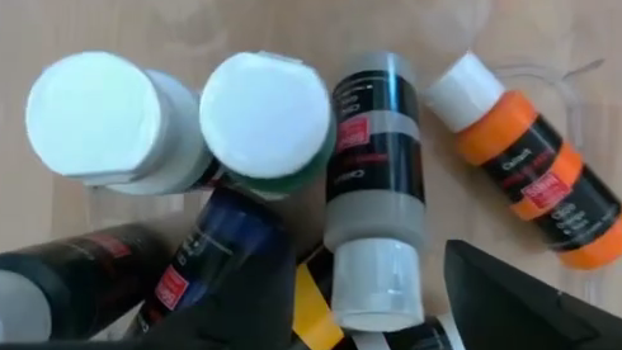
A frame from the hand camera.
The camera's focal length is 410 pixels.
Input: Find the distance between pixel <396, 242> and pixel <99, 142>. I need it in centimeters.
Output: approx. 7.8 centimeters
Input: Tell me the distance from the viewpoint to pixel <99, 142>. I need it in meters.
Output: approx. 0.081 meters
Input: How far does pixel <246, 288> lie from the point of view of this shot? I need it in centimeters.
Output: approx. 7.7 centimeters
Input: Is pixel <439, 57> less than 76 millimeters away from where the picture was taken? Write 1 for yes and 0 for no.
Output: 0
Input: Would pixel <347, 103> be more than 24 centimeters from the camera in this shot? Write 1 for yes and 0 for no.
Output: 0
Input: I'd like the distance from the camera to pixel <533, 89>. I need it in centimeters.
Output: approx. 18.3 centimeters
